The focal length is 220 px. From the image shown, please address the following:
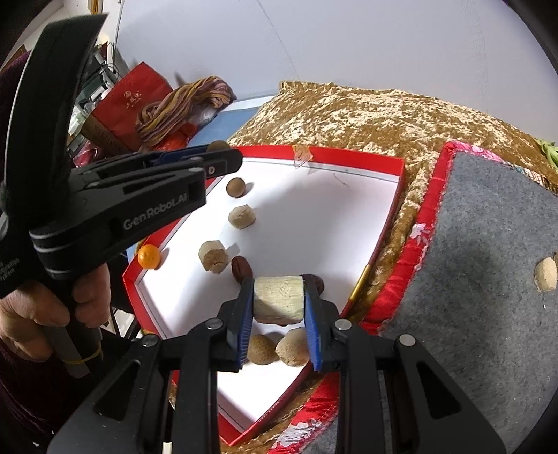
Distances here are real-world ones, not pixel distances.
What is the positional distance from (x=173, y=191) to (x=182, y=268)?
175mm

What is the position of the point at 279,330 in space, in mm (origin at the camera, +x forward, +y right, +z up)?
(146, 2, -72)

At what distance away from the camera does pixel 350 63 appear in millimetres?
277

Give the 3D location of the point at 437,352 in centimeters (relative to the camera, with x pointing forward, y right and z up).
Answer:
(8.9, 9.9, -7.4)

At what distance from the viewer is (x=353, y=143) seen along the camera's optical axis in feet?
0.771

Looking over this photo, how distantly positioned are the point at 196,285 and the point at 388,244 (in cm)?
18.4

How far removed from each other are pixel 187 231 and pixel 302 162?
173mm

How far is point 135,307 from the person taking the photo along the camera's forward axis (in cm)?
19.0

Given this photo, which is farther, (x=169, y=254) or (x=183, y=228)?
(x=183, y=228)

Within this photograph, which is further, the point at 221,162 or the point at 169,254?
the point at 169,254

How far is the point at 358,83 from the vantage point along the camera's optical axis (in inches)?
11.98

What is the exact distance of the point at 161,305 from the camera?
21.3 centimetres

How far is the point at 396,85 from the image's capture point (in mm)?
254

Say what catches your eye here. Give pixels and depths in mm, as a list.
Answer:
- red bag (134,96): 515 mm

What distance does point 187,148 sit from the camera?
14.9 centimetres

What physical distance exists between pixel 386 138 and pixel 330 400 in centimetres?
25.8

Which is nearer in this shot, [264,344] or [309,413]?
[309,413]

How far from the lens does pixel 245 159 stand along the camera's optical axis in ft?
1.036
